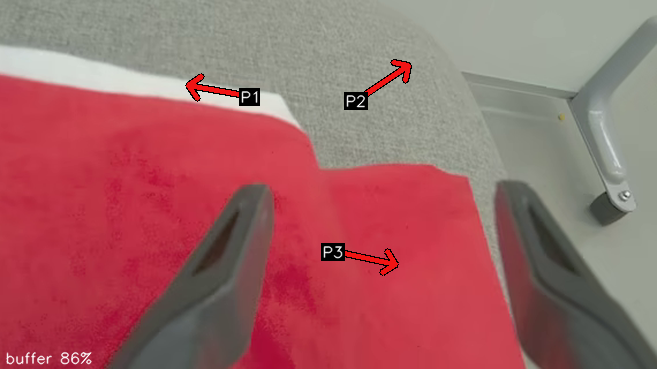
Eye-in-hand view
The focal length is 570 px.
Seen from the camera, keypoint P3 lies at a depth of 18.8 centimeters.
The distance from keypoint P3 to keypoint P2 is 13.5 centimeters.
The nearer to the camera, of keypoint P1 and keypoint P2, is keypoint P1.
